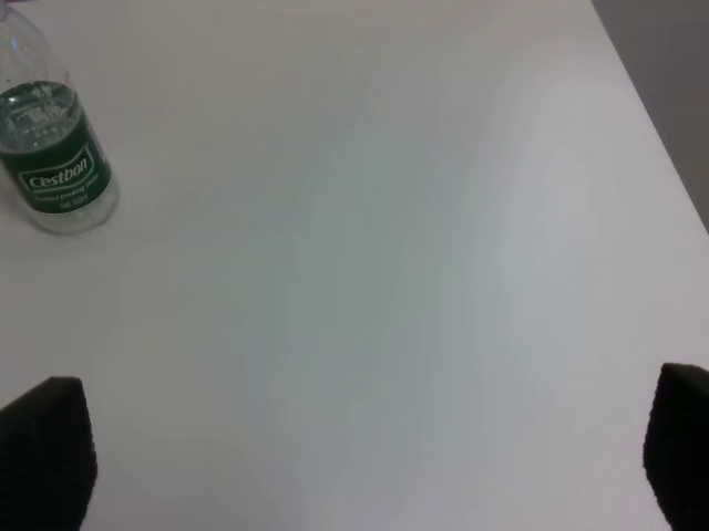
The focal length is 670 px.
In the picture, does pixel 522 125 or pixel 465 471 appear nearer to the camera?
pixel 465 471

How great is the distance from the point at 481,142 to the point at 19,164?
0.23 meters

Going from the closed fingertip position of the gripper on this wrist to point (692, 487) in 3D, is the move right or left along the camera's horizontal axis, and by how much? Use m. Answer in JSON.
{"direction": "right", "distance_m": 0.051}

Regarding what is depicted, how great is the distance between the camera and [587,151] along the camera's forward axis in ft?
1.24

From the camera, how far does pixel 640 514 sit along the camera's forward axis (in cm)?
25.6

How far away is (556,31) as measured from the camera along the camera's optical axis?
44.8cm

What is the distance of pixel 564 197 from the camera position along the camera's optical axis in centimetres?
35.6

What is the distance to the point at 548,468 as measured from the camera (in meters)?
0.27

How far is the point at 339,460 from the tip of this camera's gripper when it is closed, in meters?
0.15

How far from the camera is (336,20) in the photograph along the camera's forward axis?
17.60 inches

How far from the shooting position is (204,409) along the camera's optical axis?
27.5cm

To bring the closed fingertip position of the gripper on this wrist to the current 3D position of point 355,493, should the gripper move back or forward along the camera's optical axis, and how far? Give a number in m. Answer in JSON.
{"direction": "forward", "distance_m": 0.137}

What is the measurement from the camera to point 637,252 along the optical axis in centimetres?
33.5

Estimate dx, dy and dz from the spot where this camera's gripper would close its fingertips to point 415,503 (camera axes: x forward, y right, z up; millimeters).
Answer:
(135, 20, -60)

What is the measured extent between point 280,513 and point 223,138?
0.21 metres

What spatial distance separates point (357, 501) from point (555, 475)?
7.8cm

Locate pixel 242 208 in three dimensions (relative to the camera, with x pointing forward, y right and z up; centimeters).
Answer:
(34.3, -5.8, 2.9)

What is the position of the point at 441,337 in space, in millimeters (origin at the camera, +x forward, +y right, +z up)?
(301, 38, -32)

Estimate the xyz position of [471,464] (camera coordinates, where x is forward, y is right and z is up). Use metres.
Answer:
(0.266, 0.045, -0.078)

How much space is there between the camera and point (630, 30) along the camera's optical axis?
66.1cm

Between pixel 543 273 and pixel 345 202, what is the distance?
0.344 feet

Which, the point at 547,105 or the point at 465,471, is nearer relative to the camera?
the point at 465,471

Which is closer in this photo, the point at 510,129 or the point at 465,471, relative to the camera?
the point at 465,471

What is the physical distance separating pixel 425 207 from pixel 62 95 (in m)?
0.17

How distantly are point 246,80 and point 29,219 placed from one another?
0.15m
